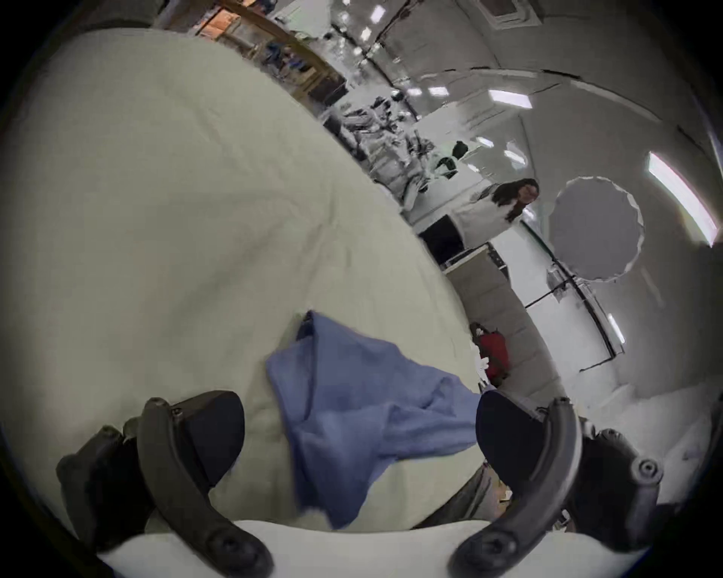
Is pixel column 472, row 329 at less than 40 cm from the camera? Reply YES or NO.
NO

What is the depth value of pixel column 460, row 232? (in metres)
1.564

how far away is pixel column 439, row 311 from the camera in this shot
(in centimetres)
60.1

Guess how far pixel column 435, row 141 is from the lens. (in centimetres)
463.8

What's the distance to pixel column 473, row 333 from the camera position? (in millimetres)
966

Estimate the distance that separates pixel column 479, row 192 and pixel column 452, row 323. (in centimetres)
142.6

